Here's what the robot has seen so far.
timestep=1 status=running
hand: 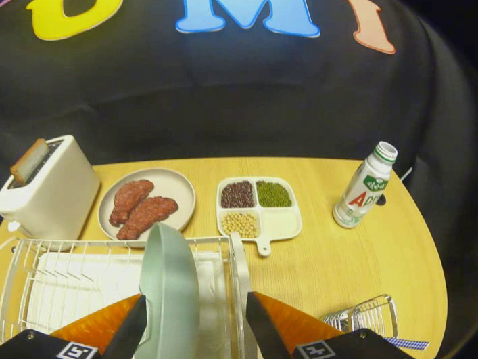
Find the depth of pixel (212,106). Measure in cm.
About 54.2 centimetres.
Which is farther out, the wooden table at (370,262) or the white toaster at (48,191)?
The wooden table.
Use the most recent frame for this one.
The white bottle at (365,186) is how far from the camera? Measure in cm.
About 32.7 centimetres.
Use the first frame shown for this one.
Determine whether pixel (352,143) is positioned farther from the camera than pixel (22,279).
Yes.
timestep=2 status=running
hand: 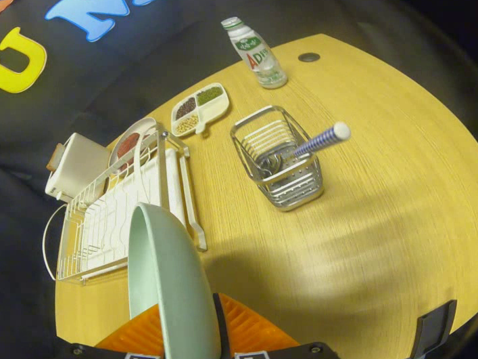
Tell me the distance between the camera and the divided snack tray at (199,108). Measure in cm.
About 49.8 centimetres.
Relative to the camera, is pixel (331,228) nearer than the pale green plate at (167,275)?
No.
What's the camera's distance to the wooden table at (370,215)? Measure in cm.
About 23.2 centimetres.
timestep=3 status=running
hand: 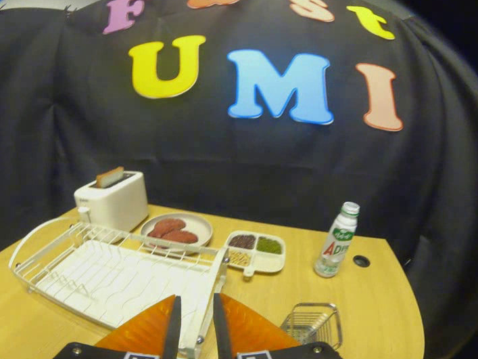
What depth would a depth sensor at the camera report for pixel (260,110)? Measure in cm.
About 70.8 centimetres.
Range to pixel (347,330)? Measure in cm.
About 28.4 centimetres.
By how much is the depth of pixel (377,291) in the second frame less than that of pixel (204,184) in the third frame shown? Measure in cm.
61.5 centimetres.
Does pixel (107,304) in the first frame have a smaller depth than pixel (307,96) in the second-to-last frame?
Yes.
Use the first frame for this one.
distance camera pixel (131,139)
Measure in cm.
About 56.4 centimetres.
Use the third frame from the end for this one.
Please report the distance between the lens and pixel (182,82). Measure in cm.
About 48.2 centimetres.
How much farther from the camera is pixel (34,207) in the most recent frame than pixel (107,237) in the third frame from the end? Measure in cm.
30.5 centimetres.
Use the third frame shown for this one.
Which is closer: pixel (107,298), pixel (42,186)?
Pixel (107,298).
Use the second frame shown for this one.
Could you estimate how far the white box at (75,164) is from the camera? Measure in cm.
About 48.9 centimetres.
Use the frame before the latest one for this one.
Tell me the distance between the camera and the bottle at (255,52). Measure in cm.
About 34.1 centimetres.
